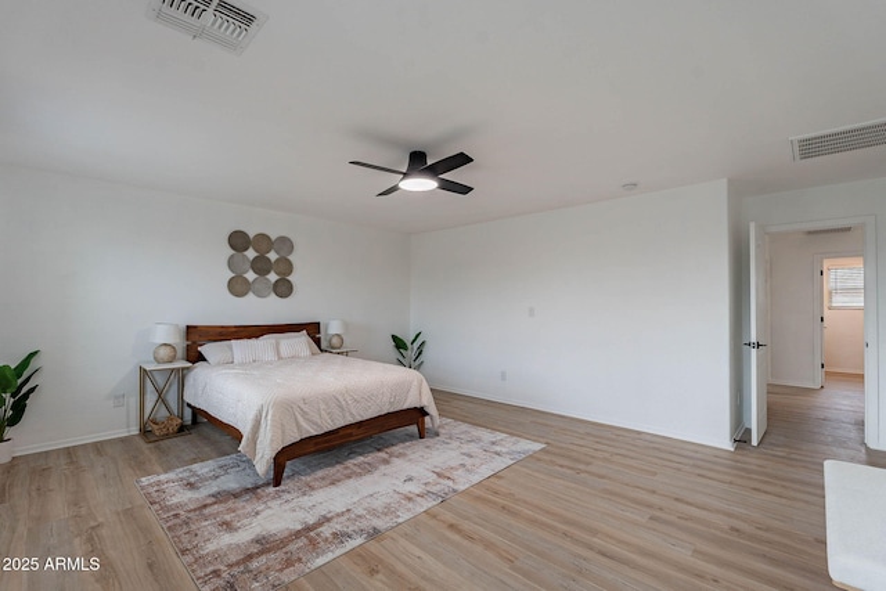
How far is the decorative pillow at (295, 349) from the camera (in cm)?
499.6
